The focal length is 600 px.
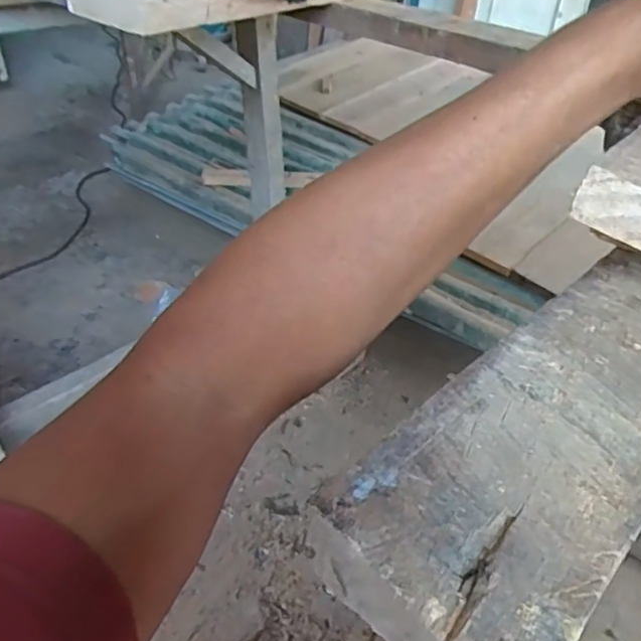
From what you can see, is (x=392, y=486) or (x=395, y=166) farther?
(x=395, y=166)

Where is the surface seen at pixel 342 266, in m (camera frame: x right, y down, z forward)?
(0.010, -0.024, 0.261)

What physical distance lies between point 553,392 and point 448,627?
0.110 m

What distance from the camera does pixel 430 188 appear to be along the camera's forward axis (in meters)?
0.261

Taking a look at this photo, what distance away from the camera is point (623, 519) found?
0.201m

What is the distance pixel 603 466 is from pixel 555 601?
0.198 ft

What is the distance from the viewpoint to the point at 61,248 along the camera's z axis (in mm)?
1862

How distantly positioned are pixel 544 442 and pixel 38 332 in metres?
1.640

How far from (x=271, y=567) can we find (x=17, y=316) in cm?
95.9

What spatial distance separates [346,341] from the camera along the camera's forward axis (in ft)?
0.925

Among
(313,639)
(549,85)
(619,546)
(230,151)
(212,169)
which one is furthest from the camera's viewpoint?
(230,151)

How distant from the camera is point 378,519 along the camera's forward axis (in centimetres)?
19.6

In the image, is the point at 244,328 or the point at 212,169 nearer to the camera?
the point at 244,328

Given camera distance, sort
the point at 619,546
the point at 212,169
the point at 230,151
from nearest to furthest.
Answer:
the point at 619,546
the point at 212,169
the point at 230,151

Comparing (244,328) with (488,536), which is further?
(244,328)

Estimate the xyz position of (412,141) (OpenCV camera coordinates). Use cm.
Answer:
(4.2, -8.3, 26.9)

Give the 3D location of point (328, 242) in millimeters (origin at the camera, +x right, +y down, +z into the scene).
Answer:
(4, -34, 260)

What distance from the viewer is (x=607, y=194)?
0.861ft

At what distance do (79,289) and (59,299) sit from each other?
2.75 inches

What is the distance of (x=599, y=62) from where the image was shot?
0.251 metres

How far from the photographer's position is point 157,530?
234 mm

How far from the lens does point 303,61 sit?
2.148 metres

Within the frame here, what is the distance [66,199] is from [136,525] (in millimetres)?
2099
